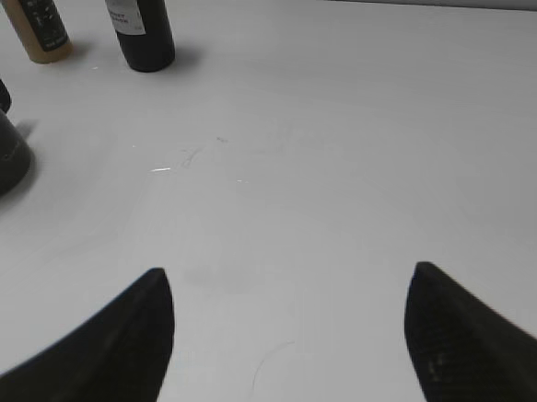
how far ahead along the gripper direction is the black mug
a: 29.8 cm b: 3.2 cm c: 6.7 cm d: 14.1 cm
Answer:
a: 29.8 cm
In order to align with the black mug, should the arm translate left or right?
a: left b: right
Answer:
a: left
